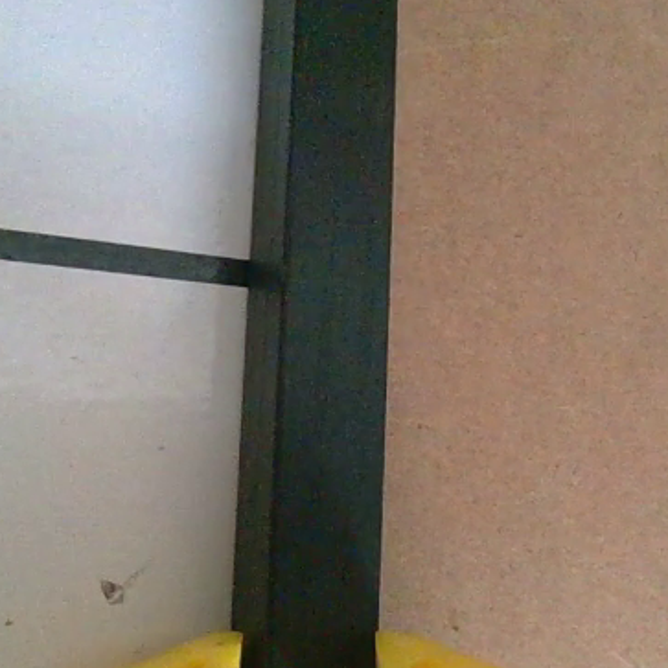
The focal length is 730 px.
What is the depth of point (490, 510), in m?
0.109
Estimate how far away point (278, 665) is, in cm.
8.4
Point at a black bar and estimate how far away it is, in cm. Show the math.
Location: (317, 341)
Endpoints: (244, 397), (384, 402)
Apparent size = √((384 − 244)² + (402 − 397)²) = 140 px
Actual size ≈ 1.8 cm
Distance from the camera = focal length × actual size ÷ apparent size = 730 × 1.8 ÷ 140 = 9.4 cm
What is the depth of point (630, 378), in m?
0.121
